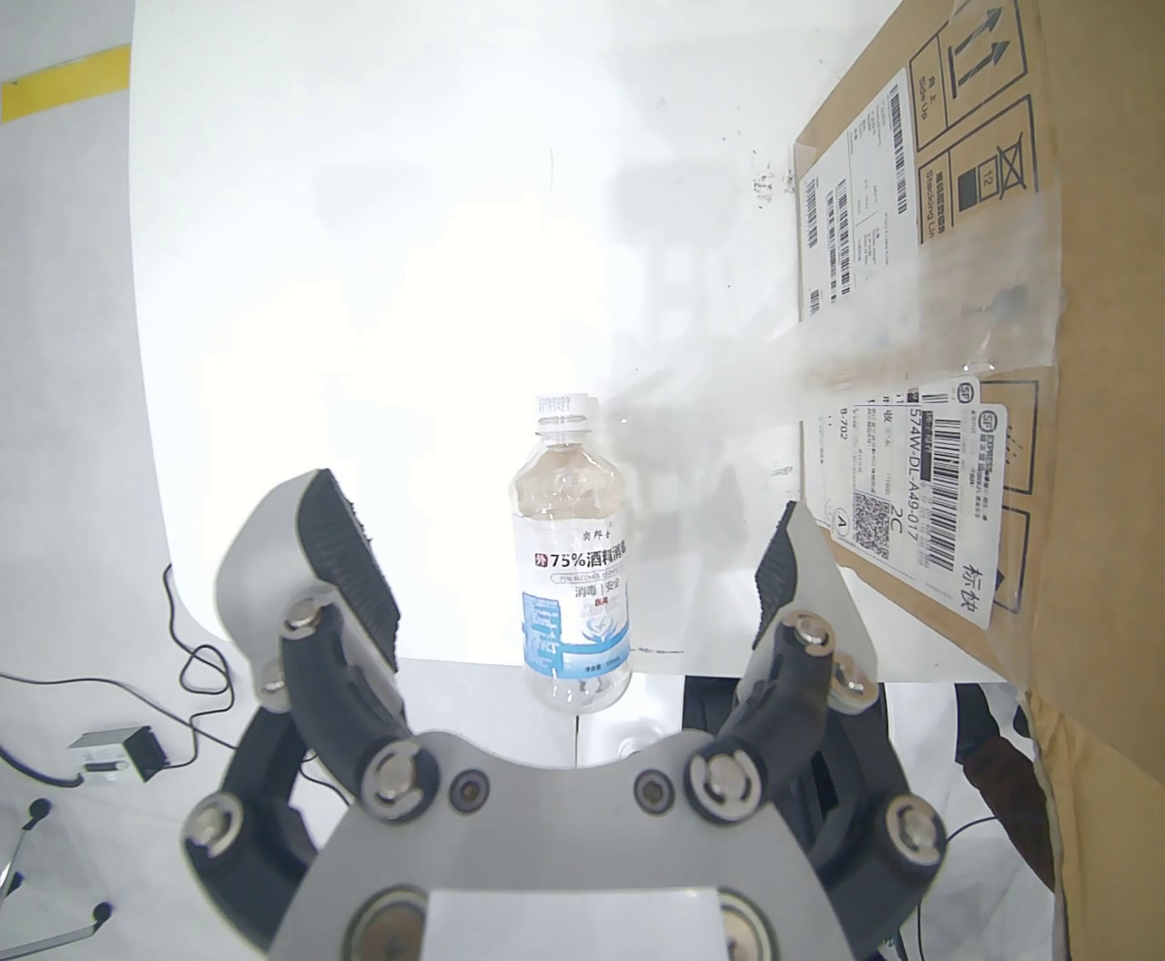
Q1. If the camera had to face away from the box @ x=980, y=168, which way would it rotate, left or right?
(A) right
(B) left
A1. (B)

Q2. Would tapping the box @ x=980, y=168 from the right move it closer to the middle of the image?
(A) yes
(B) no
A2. (A)

